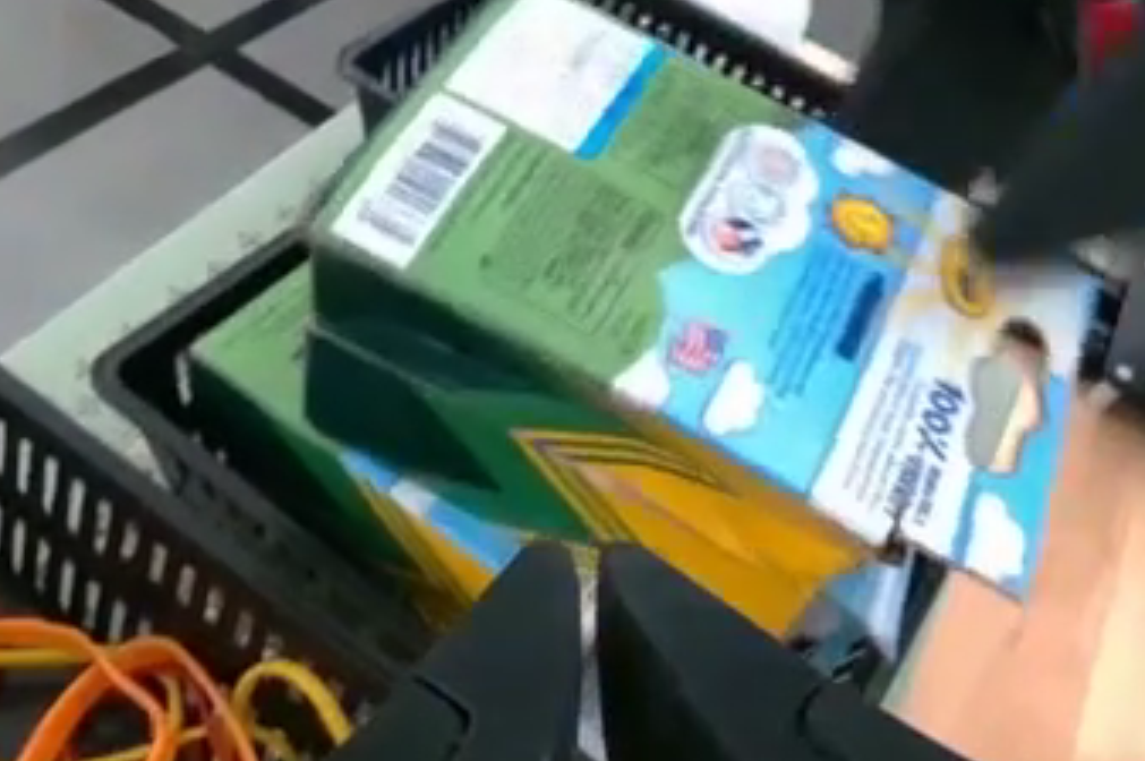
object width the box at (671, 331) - 3.2 inches
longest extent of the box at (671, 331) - 4.7 inches
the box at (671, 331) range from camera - 6.6 inches
